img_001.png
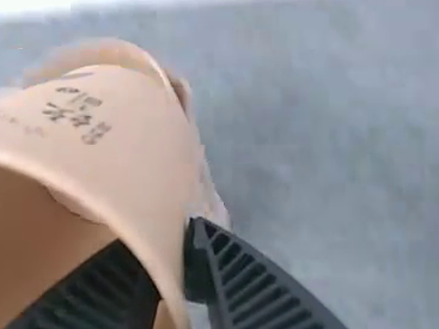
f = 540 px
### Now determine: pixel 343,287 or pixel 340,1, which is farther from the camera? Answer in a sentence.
Pixel 340,1 is further.

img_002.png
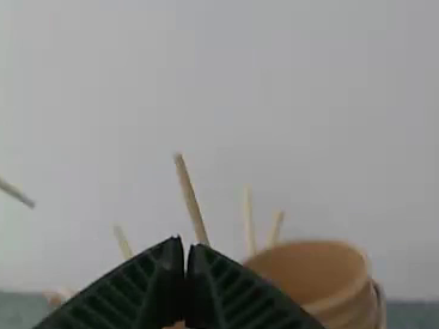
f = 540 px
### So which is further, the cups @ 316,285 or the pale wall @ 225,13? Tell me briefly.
Farther: the pale wall

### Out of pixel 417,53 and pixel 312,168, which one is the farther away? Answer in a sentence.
My answer is pixel 312,168.

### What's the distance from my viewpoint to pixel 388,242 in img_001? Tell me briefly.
Around 15.0 in.

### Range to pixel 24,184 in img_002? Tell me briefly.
Close to 28.0 in.

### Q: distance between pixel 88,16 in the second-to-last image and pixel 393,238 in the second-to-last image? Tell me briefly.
Roughly 13.8 in in a straight line.

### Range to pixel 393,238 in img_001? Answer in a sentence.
It's roughly 15.0 in from the lens.

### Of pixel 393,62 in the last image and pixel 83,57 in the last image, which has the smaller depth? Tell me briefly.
Pixel 393,62 in the last image, I think.

